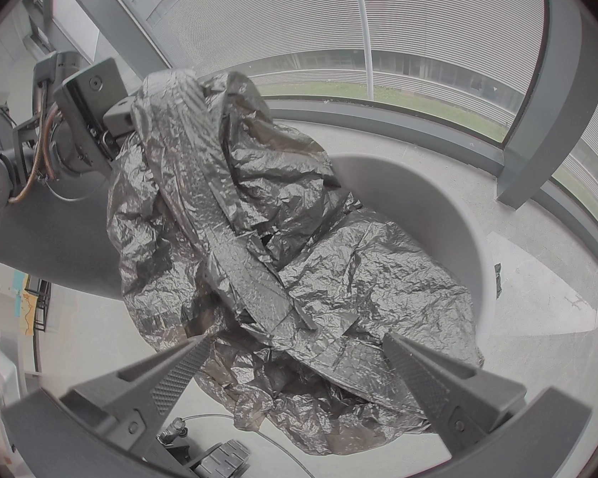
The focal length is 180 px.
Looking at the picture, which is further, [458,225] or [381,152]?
[381,152]

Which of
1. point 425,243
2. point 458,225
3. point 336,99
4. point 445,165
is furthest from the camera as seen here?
point 336,99

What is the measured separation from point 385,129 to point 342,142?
121 mm

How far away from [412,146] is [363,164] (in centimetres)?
37.2

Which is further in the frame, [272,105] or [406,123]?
[272,105]

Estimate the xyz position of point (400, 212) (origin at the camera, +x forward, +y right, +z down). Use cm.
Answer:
(16.6, 9.9, -2.6)

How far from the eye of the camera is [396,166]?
0.144 m

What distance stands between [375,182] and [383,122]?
0.372 meters

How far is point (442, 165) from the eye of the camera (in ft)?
1.173

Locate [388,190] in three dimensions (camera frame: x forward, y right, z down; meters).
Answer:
(0.164, 0.086, -0.046)

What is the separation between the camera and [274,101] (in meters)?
0.580

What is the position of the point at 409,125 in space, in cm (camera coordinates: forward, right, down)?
(38.0, 27.9, -28.7)

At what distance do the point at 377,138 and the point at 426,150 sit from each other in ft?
0.429

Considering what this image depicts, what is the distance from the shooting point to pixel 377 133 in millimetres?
444

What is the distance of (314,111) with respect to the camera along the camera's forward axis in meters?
0.494

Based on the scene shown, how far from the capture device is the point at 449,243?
0.124 m

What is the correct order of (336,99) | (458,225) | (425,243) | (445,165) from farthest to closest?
(336,99)
(445,165)
(425,243)
(458,225)

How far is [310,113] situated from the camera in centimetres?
50.8

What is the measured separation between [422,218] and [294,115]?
576 millimetres

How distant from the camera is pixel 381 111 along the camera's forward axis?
0.421m

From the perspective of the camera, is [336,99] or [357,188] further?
[336,99]

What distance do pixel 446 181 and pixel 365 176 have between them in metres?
0.327

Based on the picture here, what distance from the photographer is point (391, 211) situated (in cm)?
17.5
